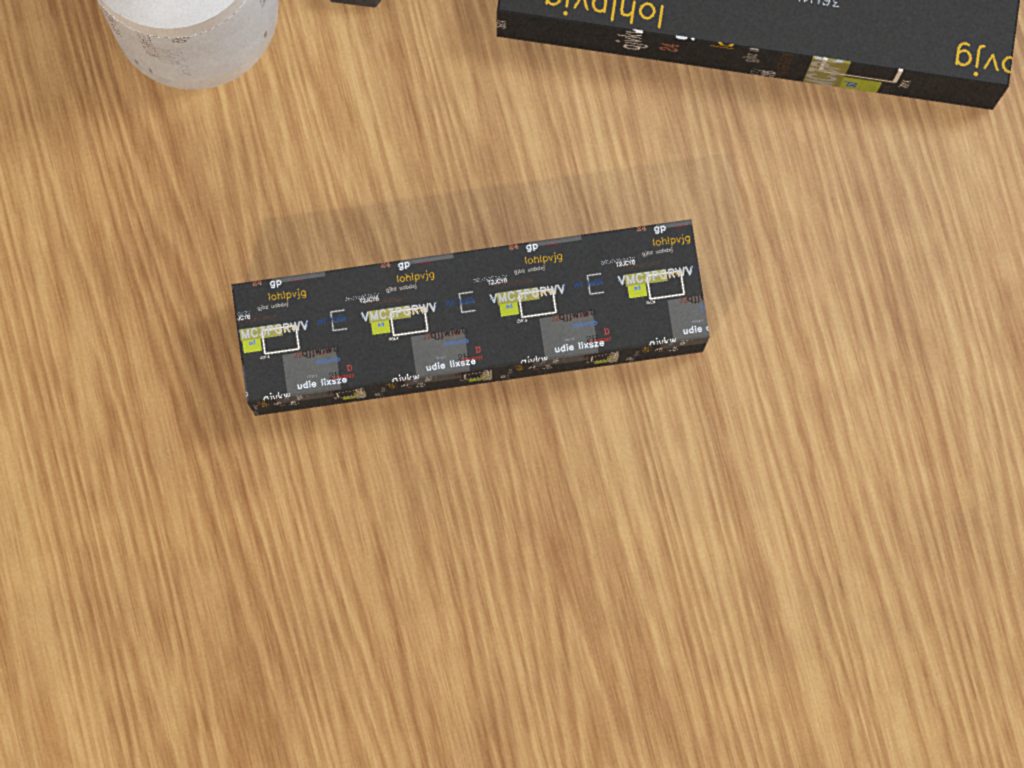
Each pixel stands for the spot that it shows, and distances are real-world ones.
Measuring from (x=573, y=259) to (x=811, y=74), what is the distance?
0.129m

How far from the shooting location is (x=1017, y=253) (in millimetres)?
1263

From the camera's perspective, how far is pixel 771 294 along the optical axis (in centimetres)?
126.0

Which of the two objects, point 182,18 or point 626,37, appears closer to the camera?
point 182,18

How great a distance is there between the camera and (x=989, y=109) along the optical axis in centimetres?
126.9

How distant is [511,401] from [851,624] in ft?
0.531

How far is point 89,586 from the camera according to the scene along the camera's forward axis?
4.077ft

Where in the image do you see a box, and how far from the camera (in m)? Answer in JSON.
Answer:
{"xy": [470, 317], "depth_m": 1.215}

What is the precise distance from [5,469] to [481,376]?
19.4cm

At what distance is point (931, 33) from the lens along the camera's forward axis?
123.2 cm

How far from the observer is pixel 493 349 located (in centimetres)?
121.3

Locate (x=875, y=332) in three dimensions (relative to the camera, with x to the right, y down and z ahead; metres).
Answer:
(0.146, -0.021, 1.258)

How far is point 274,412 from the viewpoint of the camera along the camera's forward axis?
124.9cm

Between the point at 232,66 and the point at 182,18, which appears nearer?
the point at 182,18

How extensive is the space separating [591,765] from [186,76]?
1.041 feet

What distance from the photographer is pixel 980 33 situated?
1.232m

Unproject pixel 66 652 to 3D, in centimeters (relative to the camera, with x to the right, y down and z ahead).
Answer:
(-17.6, 10.6, 123.9)
